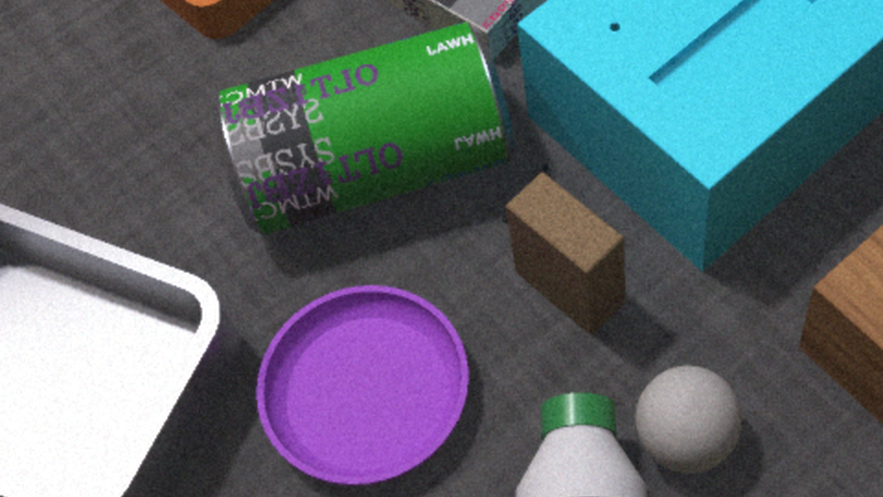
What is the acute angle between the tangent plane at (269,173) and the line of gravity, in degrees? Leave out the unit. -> 43
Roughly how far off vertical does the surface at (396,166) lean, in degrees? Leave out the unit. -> 19
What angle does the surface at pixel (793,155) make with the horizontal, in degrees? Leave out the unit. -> 90
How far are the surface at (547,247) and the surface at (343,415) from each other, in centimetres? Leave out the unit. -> 11
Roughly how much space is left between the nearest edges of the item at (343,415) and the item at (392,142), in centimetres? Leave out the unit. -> 3
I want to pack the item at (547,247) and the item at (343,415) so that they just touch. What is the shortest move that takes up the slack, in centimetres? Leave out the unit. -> 4
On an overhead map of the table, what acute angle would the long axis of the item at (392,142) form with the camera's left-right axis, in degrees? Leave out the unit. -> 15
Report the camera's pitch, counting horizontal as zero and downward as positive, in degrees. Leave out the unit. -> 62
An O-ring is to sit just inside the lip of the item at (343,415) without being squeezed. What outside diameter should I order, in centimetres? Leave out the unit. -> 8
